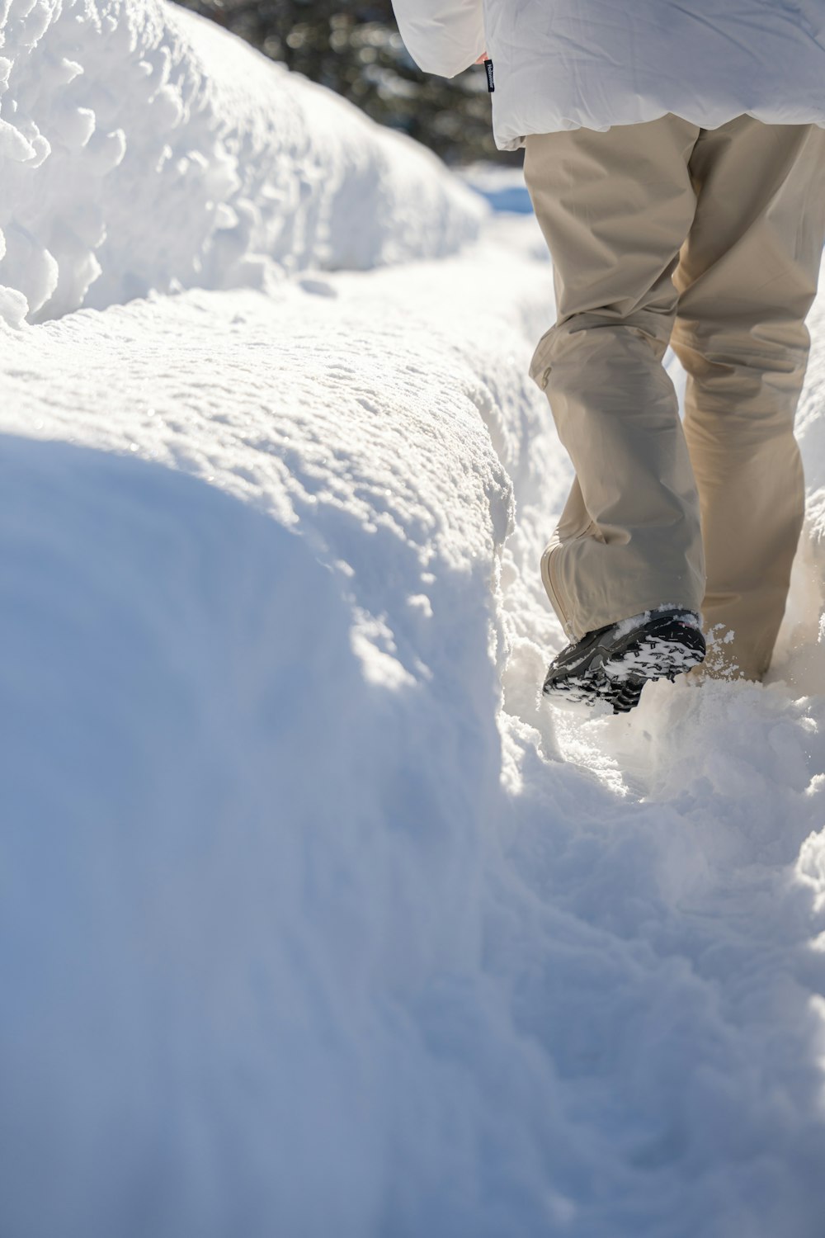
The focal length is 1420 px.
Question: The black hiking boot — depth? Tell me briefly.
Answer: Its depth is about 181cm.

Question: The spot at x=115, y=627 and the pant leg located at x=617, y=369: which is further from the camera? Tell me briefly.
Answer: That would be the pant leg located at x=617, y=369.

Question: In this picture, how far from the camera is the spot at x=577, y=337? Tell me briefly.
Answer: Looks like 193cm.

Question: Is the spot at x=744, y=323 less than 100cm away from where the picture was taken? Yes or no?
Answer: no

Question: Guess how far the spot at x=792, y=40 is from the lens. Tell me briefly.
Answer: 182cm.

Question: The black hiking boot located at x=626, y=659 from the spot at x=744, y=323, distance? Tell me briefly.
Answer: I'd say 54cm.

